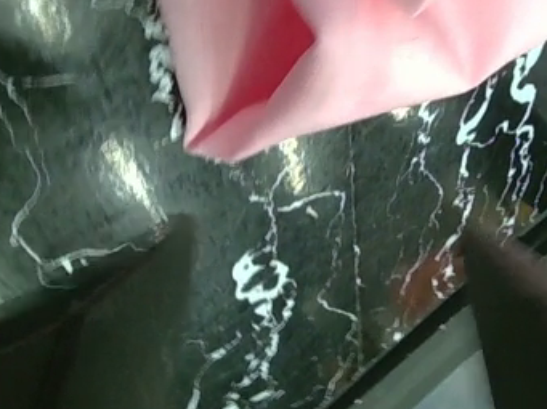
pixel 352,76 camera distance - 162 millimeters
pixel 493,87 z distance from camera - 291 millimeters
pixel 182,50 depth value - 159 millimeters
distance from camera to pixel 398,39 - 171 millimeters
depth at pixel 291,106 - 169 millimeters
